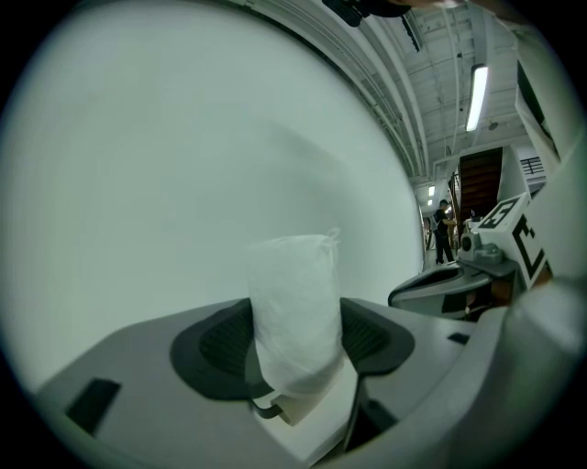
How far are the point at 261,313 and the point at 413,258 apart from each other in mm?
1812

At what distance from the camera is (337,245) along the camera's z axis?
1.000 feet

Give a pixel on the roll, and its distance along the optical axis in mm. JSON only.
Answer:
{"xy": [297, 310], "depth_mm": 72}

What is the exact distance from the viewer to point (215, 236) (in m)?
0.158

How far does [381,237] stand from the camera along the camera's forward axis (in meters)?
0.525

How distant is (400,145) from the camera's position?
1521 mm

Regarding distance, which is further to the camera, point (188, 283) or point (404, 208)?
point (404, 208)

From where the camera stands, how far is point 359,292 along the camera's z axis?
0.355m

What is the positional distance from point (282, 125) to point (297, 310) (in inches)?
13.40

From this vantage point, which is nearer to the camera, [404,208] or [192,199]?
[192,199]

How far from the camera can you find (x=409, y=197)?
182.7cm

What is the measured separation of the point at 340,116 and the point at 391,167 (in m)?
0.920

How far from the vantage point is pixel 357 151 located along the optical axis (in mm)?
516

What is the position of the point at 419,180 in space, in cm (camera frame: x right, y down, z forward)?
(358.1, -150.8, 303.0)

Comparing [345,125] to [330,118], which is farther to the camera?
[345,125]

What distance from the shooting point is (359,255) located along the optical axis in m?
0.377

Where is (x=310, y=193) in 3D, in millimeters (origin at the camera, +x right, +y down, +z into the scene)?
(33, -82, 278)

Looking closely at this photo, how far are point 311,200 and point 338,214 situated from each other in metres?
0.098
